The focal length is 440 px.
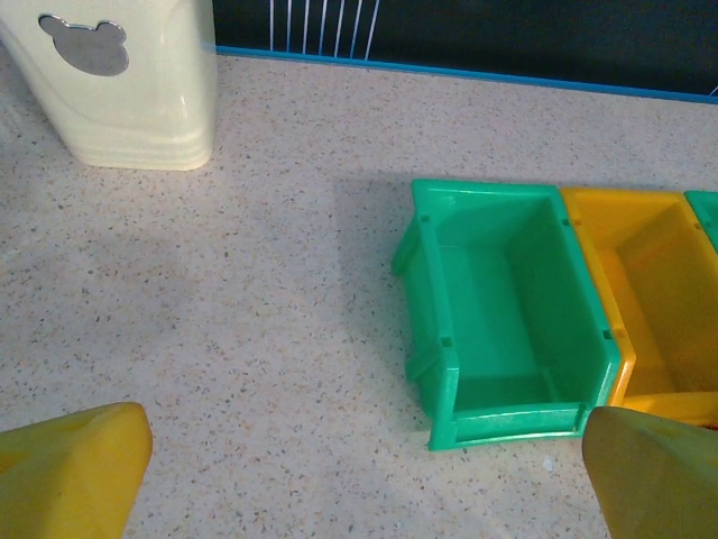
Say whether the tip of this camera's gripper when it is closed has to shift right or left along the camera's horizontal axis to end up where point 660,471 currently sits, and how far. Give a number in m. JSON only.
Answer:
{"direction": "right", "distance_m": 0.047}

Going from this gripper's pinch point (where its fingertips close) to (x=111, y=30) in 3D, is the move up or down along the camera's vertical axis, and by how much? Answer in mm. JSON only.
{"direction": "up", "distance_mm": 179}

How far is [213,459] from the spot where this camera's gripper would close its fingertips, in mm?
227

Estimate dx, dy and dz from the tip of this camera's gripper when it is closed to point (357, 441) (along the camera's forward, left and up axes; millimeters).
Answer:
(207, 2, -85)

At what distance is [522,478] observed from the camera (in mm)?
307

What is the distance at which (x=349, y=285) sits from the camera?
35.6 centimetres

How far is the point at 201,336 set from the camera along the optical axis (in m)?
0.32

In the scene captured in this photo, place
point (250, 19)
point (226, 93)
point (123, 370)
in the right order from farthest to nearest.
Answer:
1. point (250, 19)
2. point (226, 93)
3. point (123, 370)

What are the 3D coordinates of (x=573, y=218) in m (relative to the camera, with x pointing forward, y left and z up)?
(0.327, -0.162, 0.038)

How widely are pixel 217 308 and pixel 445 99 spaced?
0.34 meters

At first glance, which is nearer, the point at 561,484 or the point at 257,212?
the point at 561,484

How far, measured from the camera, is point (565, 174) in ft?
1.53

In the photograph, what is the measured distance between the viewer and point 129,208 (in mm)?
355

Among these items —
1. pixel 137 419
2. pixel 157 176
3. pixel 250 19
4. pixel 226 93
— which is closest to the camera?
pixel 137 419

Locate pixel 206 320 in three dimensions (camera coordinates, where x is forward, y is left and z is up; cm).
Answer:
(32.2, 11.2, -3.8)

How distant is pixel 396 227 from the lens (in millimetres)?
392

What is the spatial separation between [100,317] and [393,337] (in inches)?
8.44

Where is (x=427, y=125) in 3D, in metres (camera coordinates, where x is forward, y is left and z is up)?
(0.464, -0.073, 0.153)

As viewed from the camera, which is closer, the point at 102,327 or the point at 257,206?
the point at 102,327

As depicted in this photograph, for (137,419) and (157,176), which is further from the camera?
(157,176)

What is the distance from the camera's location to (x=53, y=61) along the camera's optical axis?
281 millimetres

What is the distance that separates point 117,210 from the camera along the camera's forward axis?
1.153 feet

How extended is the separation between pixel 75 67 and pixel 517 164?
39.6 cm

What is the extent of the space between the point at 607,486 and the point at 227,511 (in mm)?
248

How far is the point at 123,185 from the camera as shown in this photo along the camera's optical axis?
363mm

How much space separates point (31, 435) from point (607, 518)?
0.11 meters

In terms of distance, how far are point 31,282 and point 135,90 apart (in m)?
0.16
